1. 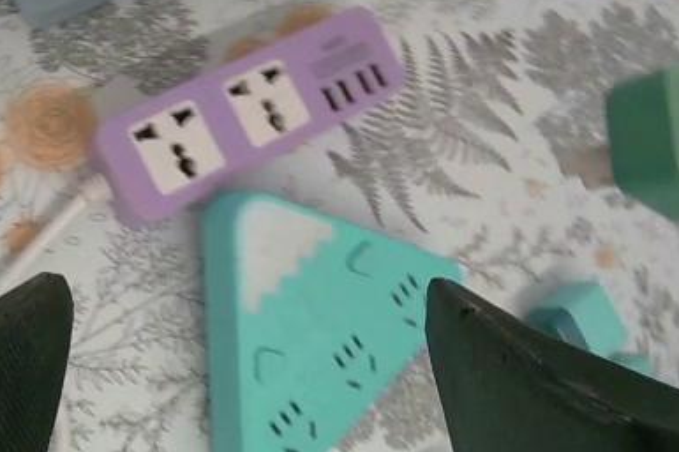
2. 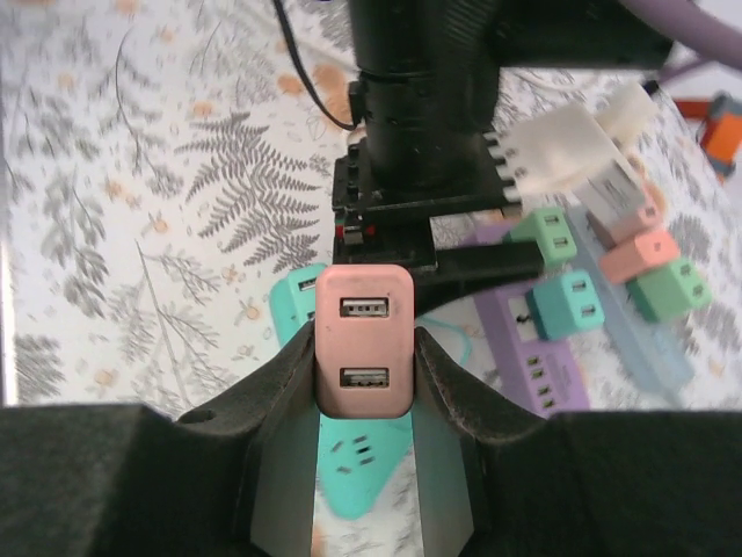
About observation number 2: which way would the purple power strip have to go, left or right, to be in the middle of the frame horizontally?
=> Left
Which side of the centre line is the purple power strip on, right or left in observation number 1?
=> Left
